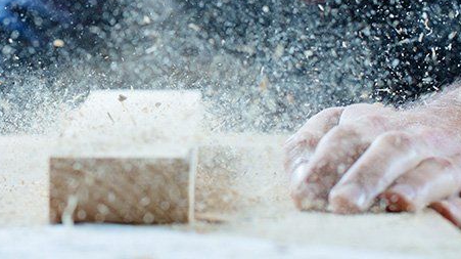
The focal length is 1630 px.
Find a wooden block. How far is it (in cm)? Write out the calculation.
Pixel: (127, 158)
Edges: (48, 204), (204, 114)
Apparent span = √((204 - 48)² + (204 - 114)²) = 180 px
Real span ≈ 7.1 cm
Distance = focal length × real span / apparent span = 1630 × 7.1 / 180 = 64.3 cm
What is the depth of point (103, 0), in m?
1.280
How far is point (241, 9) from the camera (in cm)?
117.6
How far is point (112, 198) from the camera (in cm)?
63.1
